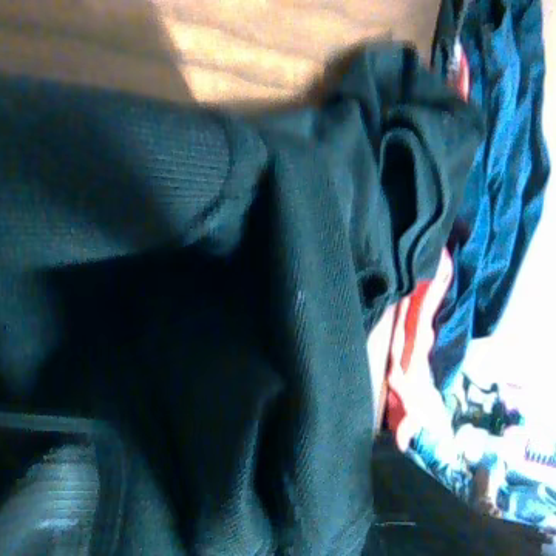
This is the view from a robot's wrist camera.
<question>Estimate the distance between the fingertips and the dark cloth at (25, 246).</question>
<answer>Something like 0.052 m.</answer>
